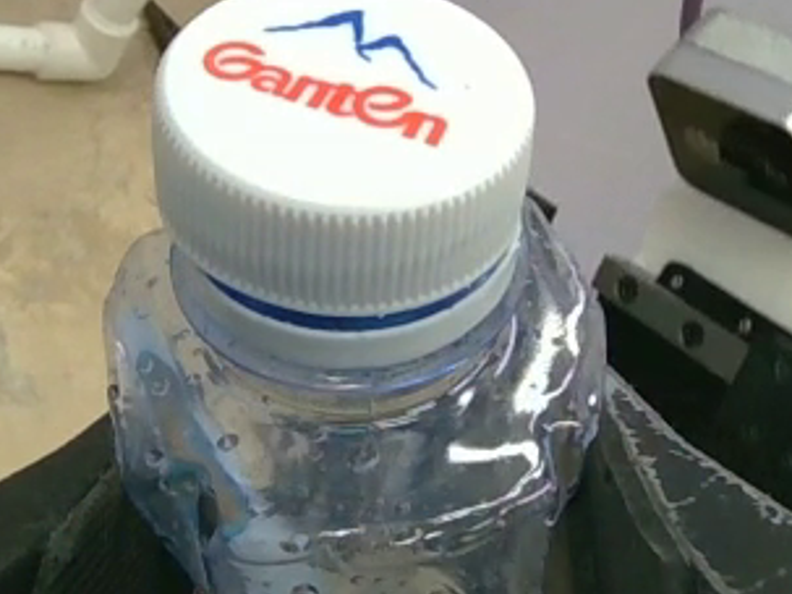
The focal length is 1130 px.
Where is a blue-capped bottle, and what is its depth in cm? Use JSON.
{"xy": [354, 320], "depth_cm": 8.9}
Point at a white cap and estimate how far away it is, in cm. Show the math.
Pixel: (346, 95)
Opposite edges: (155, 172), (526, 172)
Apparent span = 526 − 155 = 371 px
Real span ≈ 2.9 cm
Distance = focal length × real span ÷ apparent span = 1130 × 2.9 ÷ 371 = 8.8 cm
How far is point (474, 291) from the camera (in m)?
0.093
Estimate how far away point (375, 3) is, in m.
0.098
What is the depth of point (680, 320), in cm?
25.0
